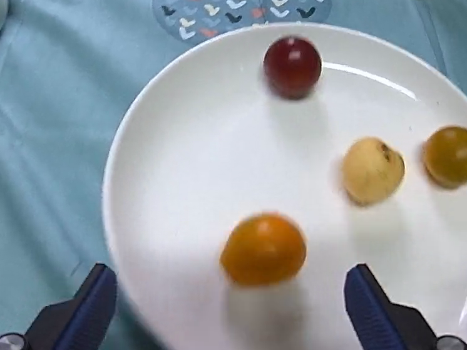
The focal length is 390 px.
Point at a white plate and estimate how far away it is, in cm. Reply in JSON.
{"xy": [205, 159], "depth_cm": 23.7}
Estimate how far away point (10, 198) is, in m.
0.218
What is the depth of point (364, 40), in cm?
26.4
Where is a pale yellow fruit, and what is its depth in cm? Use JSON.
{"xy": [374, 171], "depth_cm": 19.7}
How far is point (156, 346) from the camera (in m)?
0.182
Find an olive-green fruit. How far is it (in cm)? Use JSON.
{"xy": [455, 156], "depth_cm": 20.6}
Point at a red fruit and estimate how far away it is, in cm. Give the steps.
Location: (292, 66)
Opposite edges: (265, 54), (318, 80)
Apparent size = √((318 - 265)² + (80 - 54)²) = 59 px
Actual size ≈ 3.8 cm
Distance = focal length · actual size / apparent size = 390 · 3.8 / 59 = 25.1 cm
